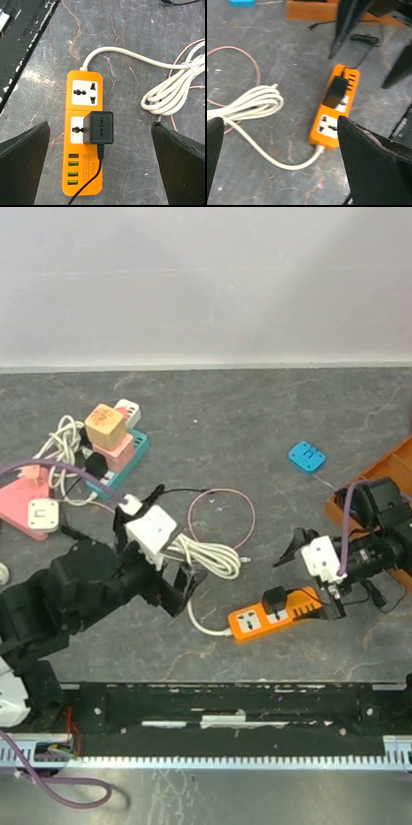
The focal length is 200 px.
What's the straight-line gap from fingertip to the strip at (327, 123)?
Answer: The gap is 7.8 inches.
